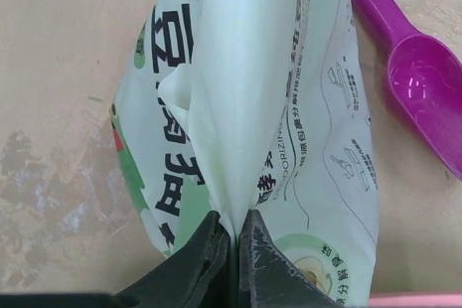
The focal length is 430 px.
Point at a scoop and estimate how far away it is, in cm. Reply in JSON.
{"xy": [436, 96], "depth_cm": 32.1}
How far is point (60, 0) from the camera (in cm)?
36.3
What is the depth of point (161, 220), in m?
0.200
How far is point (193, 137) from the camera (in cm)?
13.0
